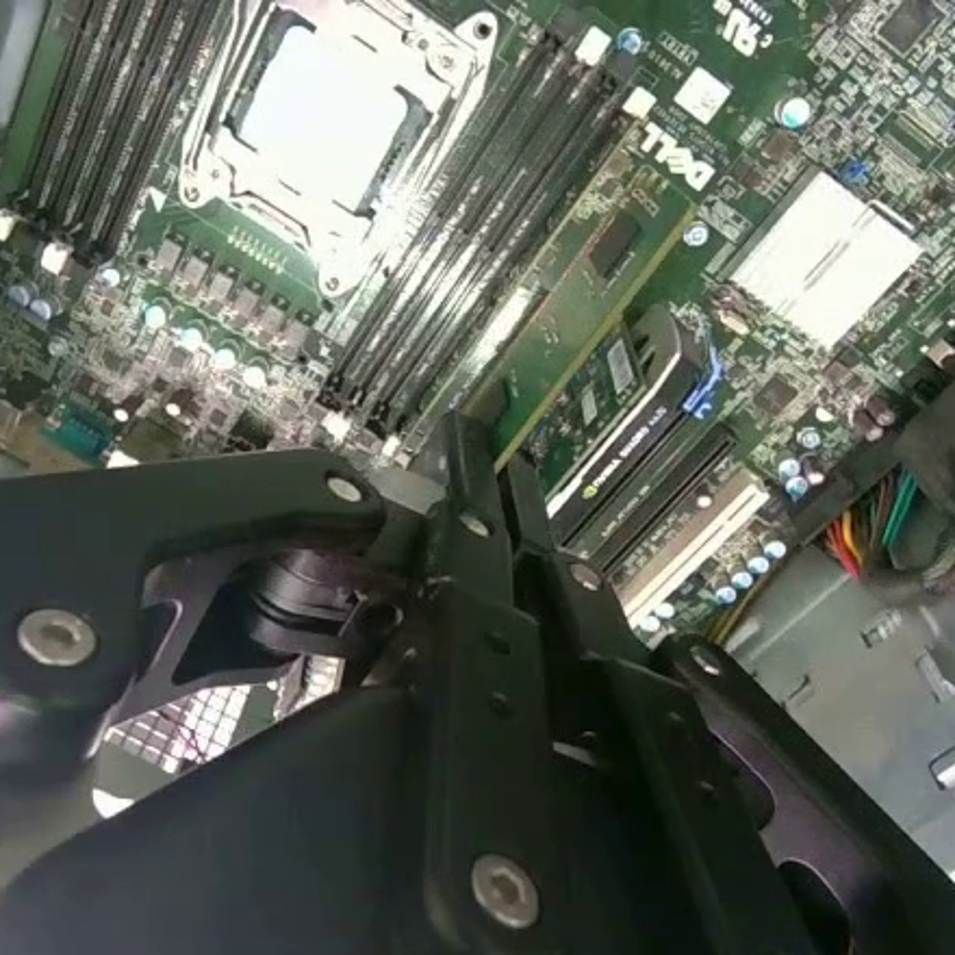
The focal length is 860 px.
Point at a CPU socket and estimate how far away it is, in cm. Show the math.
Position in the image: (333, 107)
Edge pixels: (226, 46), (437, 171)
Size in the image = sqrt((437 - 226)^2 + (171 - 46)^2) = 245 px
True size: about 7.6 cm
Depth = focal length * true size / size in the image = 860 * 7.6 / 245 = 26.7 cm
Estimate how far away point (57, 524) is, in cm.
8.5
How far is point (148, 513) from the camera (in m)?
0.094
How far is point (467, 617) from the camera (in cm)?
9.7
